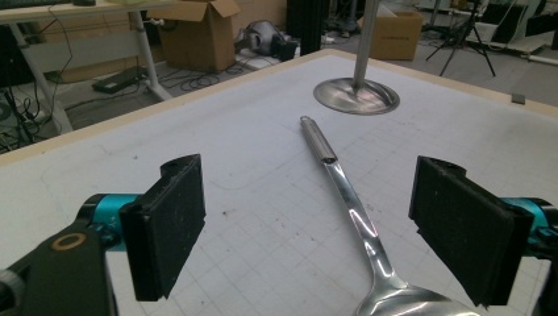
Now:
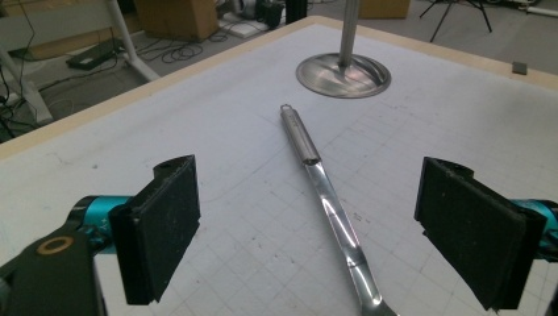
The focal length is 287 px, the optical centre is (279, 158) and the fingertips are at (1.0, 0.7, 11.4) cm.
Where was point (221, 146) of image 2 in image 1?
[247, 147]
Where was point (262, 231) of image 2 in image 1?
[285, 214]
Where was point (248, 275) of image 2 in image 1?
[272, 248]
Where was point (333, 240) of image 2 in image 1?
[349, 224]
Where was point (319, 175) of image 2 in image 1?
[336, 172]
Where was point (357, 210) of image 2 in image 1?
[369, 201]
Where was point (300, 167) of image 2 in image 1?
[319, 166]
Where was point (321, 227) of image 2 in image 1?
[338, 213]
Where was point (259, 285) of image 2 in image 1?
[283, 255]
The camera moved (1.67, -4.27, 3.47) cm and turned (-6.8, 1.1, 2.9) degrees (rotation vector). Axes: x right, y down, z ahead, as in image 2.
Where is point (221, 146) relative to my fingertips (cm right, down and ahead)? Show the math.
Match in image 1: (247, 147)
Lens distortion: small
With the camera's turn undone = (247, 147) rotated by (6.8, -1.1, -2.9) degrees = (240, 114)
Disparity in y = 114 - 146 = -32 px
Pixels from centre = 114 - 158 = -44 px
Depth = (focal length * move down - pixels from centre * move ahead) / disparity = (287 * (-4.27) - (-44) * 3.47) / (-32) = (-1225.49 - (-152.68)) / (-32) = -1072.81 / (-32) = 33.5 cm
Right of the camera = (x - centre x) * depth / focal length = (221 - 279) * 33.5 / 287 = -6.8 cm
Down from the camera = (y - centre y) * depth / focal length = (146 - 158) * 33.5 / 287 = -1.4 cm
Offset = (right, down, depth) - fingertips = (-6.8, -1.4, 33.5) - (1.0, 0.7, 11.4) = (-7.8, -2.1, 22.1) cm
Between the fingers? no
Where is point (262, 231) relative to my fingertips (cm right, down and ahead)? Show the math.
Match in image 1: (285, 214)
Lens distortion: small
With the camera's turn undone = (285, 214) rotated by (6.8, -1.1, -2.9) degrees = (281, 179)
Disparity in y = 179 - 231 = -52 px
Pixels from centre = 179 - 158 = 21 px
Depth = (focal length * move down - pixels from centre * move ahead) / disparity = (287 * (-4.27) - 21 * 3.47) / (-52) = (-1225.49 - 72.87) / (-52) = -1298.36 / (-52) = 25.0 cm
Right of the camera = (x - centre x) * depth / focal length = (262 - 279) * 25.0 / 287 = -1.5 cm
Down from the camera = (y - centre y) * depth / focal length = (231 - 158) * 25.0 / 287 = 6.4 cm
Offset = (right, down, depth) - fingertips = (-1.5, 6.4, 25.0) - (1.0, 0.7, 11.4) = (-2.5, 5.7, 13.6) cm
Between the fingers? no
